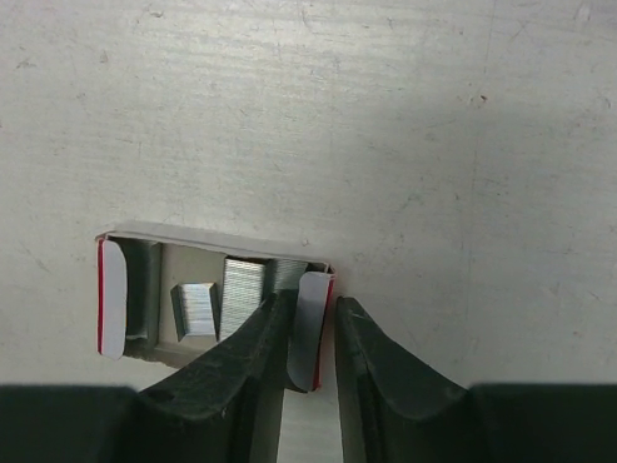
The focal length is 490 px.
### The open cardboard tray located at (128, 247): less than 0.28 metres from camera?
Yes

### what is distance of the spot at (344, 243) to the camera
0.145 metres

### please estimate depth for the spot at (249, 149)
0.143 metres

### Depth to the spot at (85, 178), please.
0.150 metres

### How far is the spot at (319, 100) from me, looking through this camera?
0.137 metres

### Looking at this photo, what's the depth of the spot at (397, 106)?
0.135 metres

